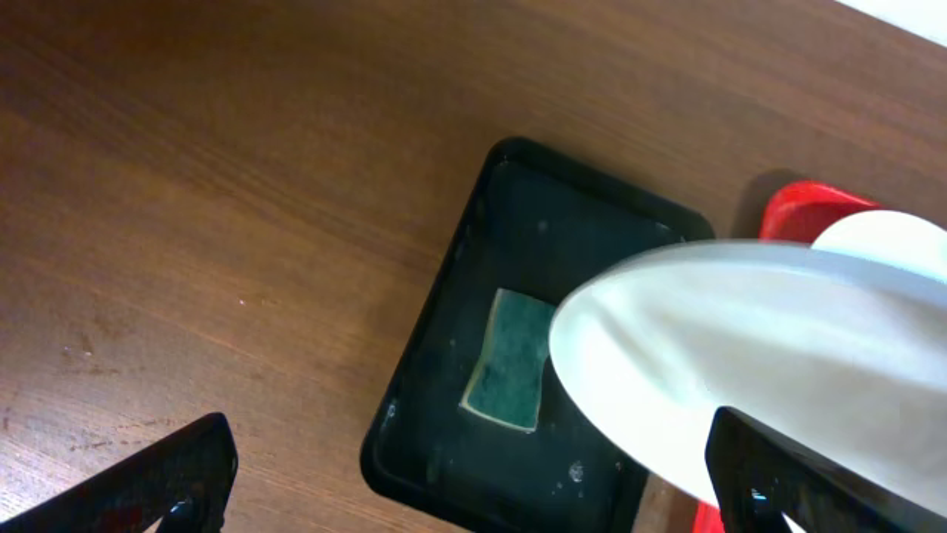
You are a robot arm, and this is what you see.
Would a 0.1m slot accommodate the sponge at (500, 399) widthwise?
Yep.

